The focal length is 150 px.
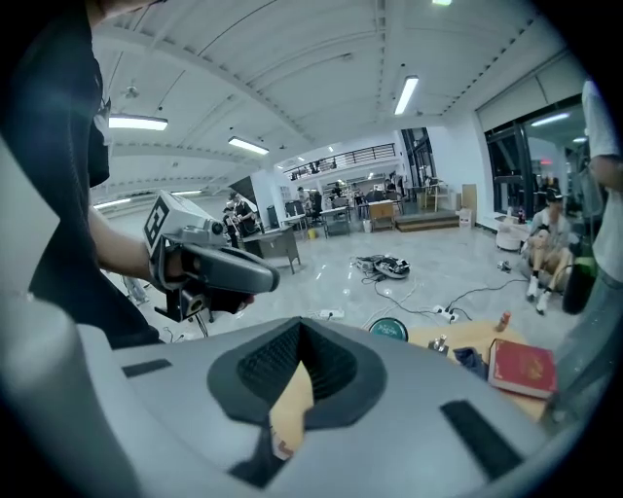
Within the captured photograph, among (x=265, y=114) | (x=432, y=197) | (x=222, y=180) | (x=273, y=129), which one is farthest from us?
(x=222, y=180)

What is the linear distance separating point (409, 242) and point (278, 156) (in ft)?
13.805

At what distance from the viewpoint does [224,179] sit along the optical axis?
4.463m

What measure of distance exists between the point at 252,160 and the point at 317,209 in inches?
99.95

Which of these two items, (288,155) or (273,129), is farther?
(288,155)

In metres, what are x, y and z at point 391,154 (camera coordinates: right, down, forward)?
(3.327, -3.577, 4.513)

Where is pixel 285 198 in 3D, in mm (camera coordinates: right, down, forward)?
(-627, -1704, 4879)

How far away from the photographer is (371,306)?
129.7 cm

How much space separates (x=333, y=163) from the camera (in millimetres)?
4682

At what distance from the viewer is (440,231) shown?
243.7 centimetres

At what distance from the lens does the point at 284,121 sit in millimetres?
2205

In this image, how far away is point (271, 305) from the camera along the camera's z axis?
1.693m

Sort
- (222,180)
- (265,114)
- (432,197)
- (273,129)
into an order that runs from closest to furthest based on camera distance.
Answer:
(265,114)
(273,129)
(432,197)
(222,180)

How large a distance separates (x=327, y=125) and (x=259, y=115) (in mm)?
1660

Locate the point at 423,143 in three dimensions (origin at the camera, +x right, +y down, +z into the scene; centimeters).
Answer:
(419.3, -367.6, 361.6)

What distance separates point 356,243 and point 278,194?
9.462ft

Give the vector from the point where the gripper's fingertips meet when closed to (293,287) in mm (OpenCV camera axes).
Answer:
(-141, 499, 1923)

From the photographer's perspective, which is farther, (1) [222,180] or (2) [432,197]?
(1) [222,180]

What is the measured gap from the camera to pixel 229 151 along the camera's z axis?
2959 mm

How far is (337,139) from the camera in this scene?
332.9 centimetres

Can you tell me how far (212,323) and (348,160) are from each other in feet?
19.352

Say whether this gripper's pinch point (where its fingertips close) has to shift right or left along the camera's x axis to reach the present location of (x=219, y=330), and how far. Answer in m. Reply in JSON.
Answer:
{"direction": "left", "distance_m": 0.927}

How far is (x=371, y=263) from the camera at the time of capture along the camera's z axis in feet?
6.216

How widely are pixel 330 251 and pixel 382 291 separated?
1.731 meters

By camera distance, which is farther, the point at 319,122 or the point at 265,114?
the point at 319,122

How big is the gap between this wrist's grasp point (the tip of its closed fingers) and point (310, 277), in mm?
2131

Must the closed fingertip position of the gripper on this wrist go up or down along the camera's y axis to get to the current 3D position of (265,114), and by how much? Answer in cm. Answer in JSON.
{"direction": "up", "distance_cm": 241.4}
